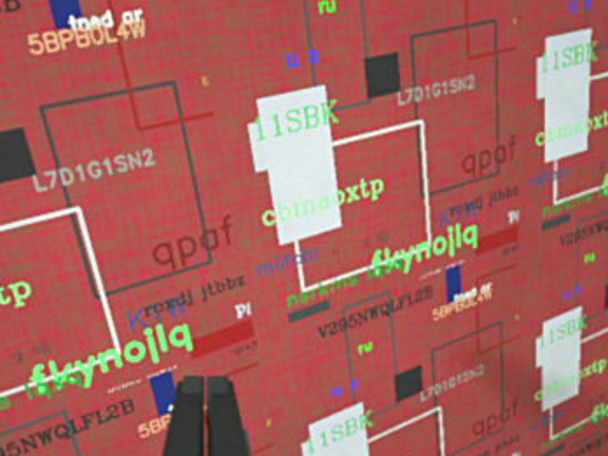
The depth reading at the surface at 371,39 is 29 cm.
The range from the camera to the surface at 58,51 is 21 cm.
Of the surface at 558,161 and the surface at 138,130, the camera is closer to the surface at 138,130.
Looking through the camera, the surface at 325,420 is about 34 cm away.
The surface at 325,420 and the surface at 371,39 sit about 24 cm from each other.
